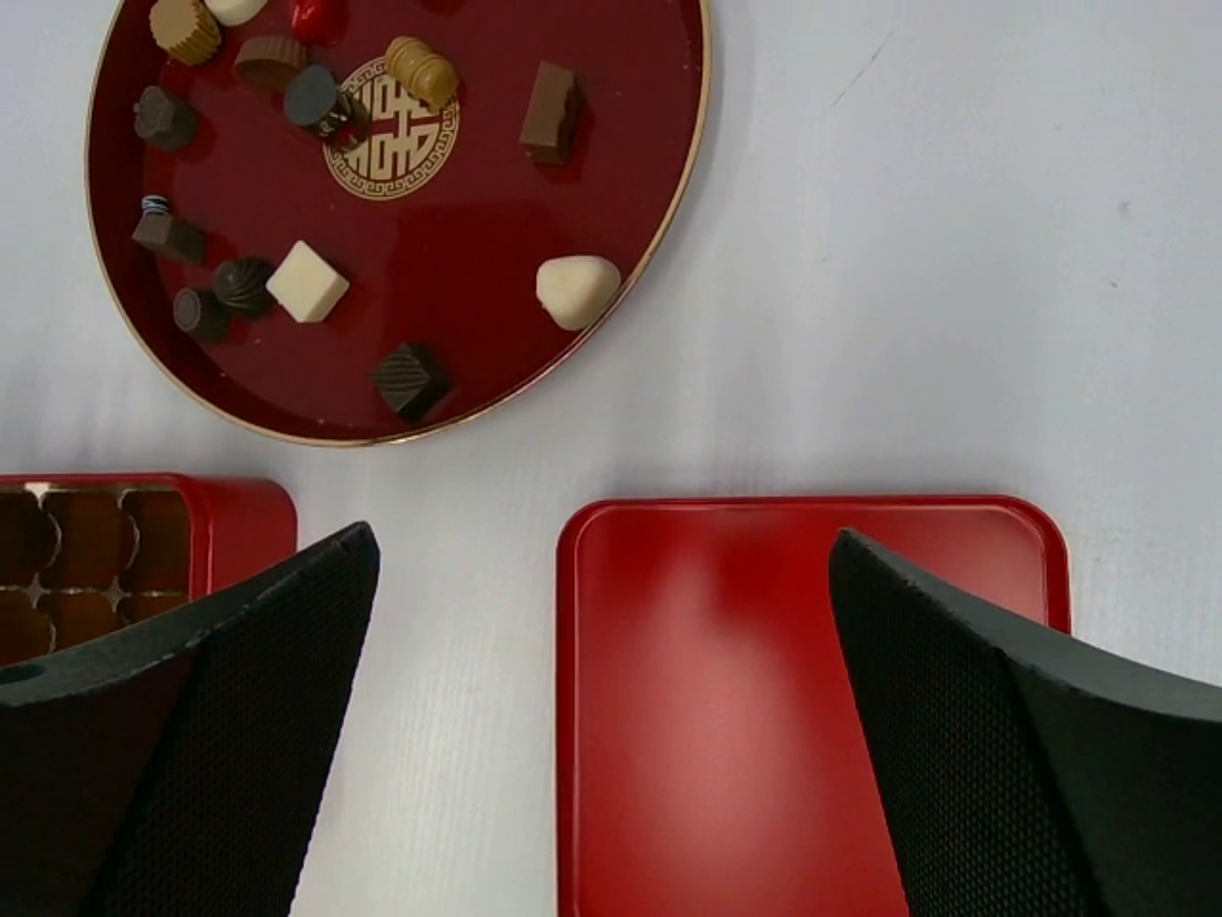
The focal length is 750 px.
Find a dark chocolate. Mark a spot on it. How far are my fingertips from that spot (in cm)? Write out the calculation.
Where the fingertips would meet: pixel (599, 548), depth ≈ 14.9 cm
Dark chocolate: pixel (413, 383), depth ≈ 31.2 cm
Ahead = object depth - fingertip depth = 31.2 - 14.9 = 16.3 cm
Right of the fingertips ≈ -8.1 cm
Down from the fingertips ≈ -4.9 cm
Distance = sqrt(ahead^2 + right^2 + down^2) = sqrt(16.3^2 + (-8.1)^2 + (-4.9)^2) = 18.8 cm
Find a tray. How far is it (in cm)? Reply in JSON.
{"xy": [718, 797], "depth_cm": 28.5}
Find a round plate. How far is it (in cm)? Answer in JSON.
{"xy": [440, 220], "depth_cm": 33.1}
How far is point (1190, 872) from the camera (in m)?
0.06
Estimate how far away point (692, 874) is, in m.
0.29
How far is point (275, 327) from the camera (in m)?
0.35
